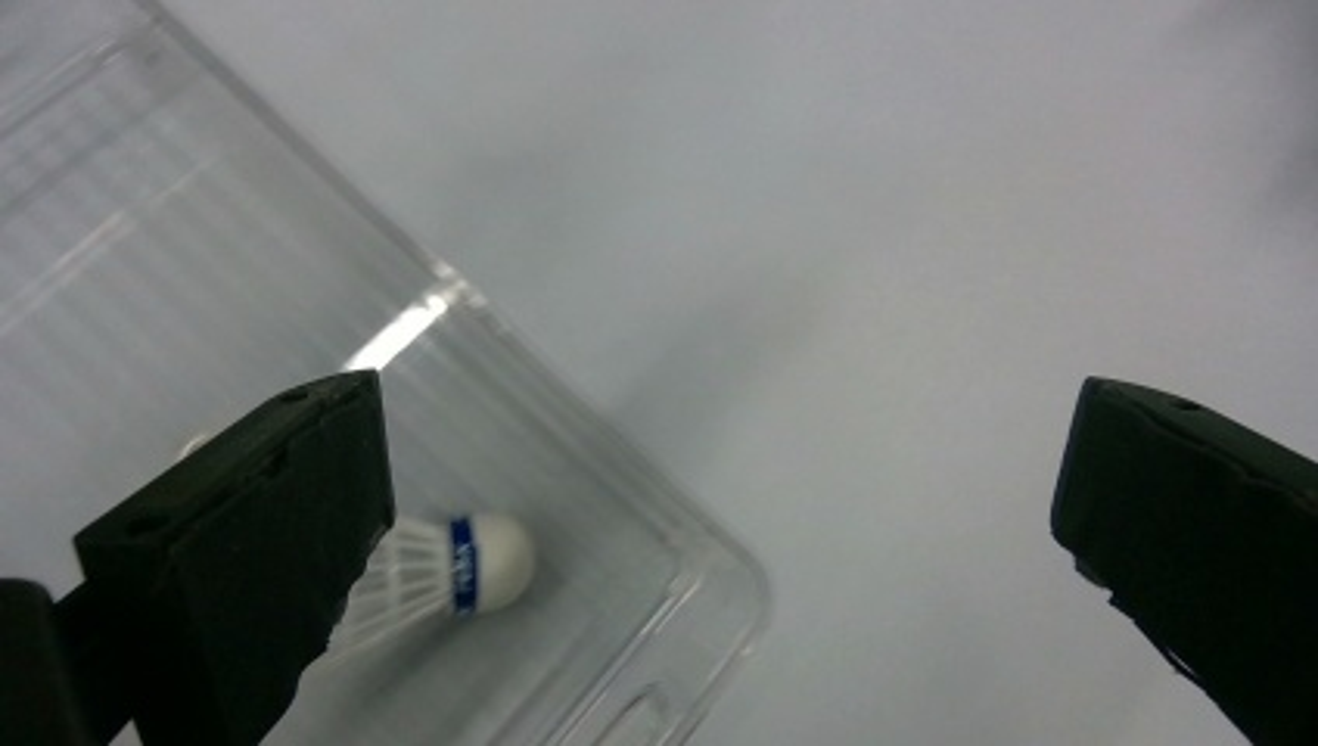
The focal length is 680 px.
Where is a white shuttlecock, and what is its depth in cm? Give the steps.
Position in the image: (452, 567)
Endpoints: (403, 516), (434, 614)
Apparent size = √((434 − 403)² + (614 − 516)²) = 103 px
True size ≈ 2.9 cm
Distance = focal length × true size / apparent size = 680 × 2.9 / 103 = 19.1 cm
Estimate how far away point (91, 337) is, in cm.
19.4
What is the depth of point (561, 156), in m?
0.224
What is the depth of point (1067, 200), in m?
0.246
